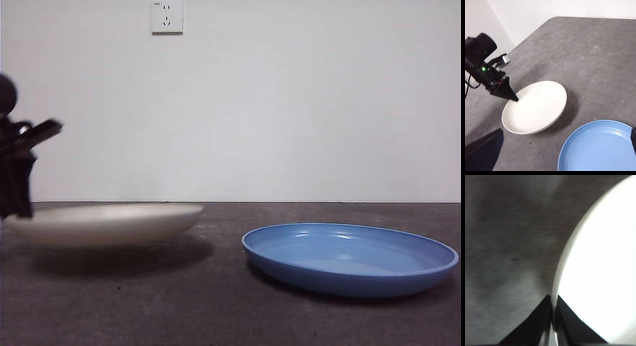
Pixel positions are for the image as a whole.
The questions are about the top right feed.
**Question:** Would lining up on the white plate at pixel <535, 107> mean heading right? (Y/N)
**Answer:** N

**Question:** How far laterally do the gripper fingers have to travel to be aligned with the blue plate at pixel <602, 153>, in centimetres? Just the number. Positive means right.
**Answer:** 7.9

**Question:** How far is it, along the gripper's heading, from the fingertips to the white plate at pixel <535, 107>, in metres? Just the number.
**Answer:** 0.373

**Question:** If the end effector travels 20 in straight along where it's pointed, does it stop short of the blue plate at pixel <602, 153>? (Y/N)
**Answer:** N

